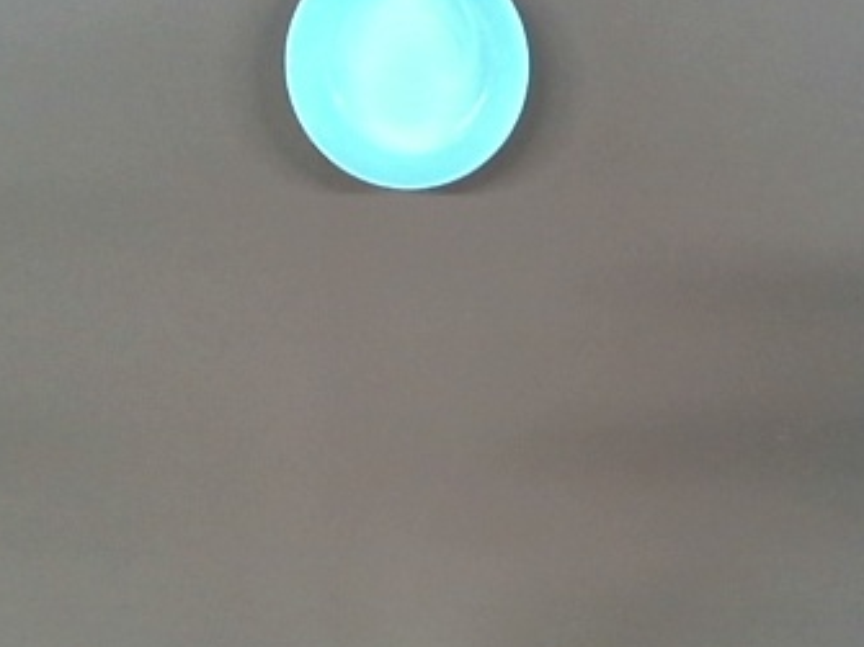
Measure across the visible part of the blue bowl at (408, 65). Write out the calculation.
True size ≈ 12.3 cm
Edge pixels: (284, 64), (532, 64)
Apparent size = 532 - 284 = 248 px
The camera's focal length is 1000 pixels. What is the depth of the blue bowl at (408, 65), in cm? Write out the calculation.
Depth = focal length · true size / apparent size = 1000 · 12.3 / 248 = 49.6 cm
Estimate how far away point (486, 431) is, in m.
0.602
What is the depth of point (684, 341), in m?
0.589
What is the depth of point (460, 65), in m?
0.533
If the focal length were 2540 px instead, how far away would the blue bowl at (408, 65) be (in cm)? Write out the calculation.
Depth = focal length · true size / apparent size = 2540 · 12.3 / 248 = 126.0 cm
